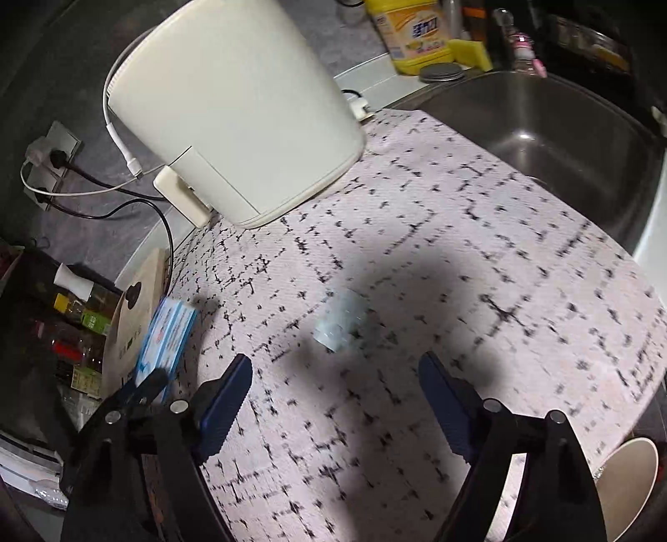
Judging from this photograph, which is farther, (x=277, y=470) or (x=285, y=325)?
(x=285, y=325)

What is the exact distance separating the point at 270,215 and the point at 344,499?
27.4 cm

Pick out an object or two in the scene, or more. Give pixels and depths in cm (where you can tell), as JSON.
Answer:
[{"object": "crumpled blister pack", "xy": [340, 319], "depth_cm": 19.4}, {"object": "sink", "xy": [542, 138]}]

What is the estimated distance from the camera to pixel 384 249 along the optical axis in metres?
0.204

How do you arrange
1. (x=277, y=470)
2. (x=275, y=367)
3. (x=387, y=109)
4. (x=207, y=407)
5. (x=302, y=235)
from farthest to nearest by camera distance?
(x=387, y=109)
(x=302, y=235)
(x=275, y=367)
(x=277, y=470)
(x=207, y=407)

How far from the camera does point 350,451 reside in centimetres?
14.5

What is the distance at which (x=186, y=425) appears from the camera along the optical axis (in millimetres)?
64

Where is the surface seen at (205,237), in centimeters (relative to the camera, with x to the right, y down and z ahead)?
(-20.4, -7.7, 37.0)

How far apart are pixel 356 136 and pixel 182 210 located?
0.836 ft

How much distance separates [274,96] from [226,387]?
218mm

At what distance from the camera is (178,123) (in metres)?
0.158

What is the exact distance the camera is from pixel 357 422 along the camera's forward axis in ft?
0.501

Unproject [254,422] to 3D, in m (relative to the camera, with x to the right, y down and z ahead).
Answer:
(-0.067, 0.115, 0.187)

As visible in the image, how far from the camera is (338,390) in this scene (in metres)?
0.169

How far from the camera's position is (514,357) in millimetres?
124

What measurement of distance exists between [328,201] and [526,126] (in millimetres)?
434

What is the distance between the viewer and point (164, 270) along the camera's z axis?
0.393m

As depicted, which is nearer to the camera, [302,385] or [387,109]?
[302,385]
